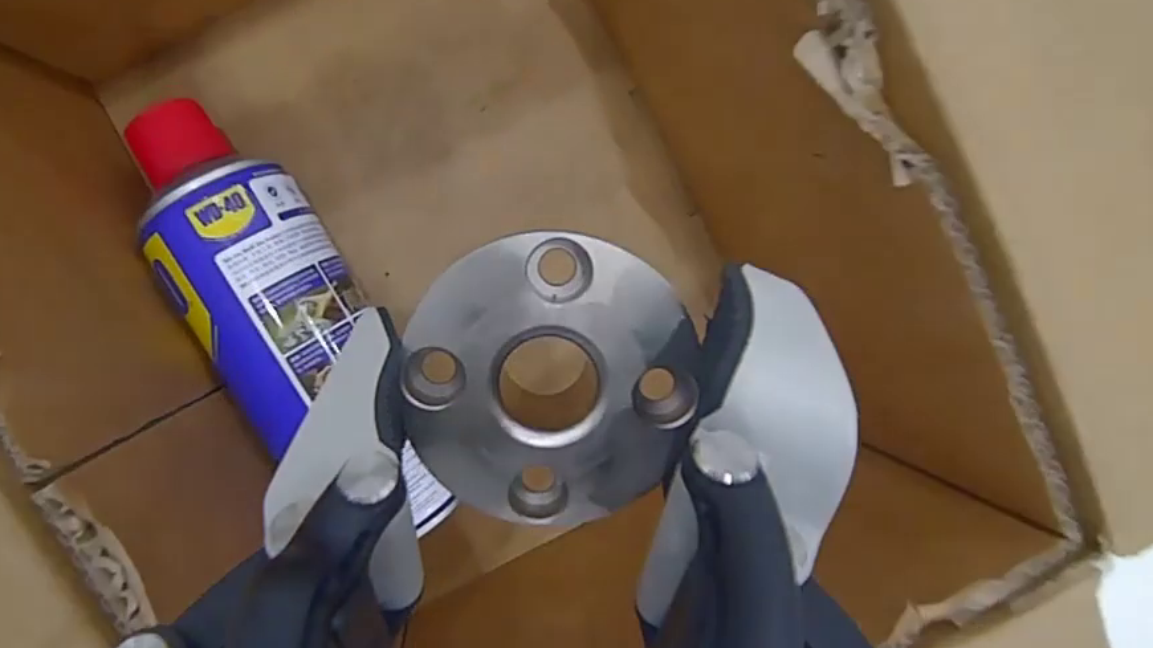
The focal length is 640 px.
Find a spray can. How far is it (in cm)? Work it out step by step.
Location: (233, 241)
Edge pixels: (175, 308), (316, 216)
Size in the image = sqrt((316 - 175)^2 + (308 - 216)^2) = 168 px
Real size: about 6.1 cm
Distance from the camera = focal length * real size / size in the image = 640 * 6.1 / 168 = 23.2 cm
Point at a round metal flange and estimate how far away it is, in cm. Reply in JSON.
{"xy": [581, 290], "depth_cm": 10.8}
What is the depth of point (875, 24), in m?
0.147
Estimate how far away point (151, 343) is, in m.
0.217
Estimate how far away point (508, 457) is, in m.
0.110
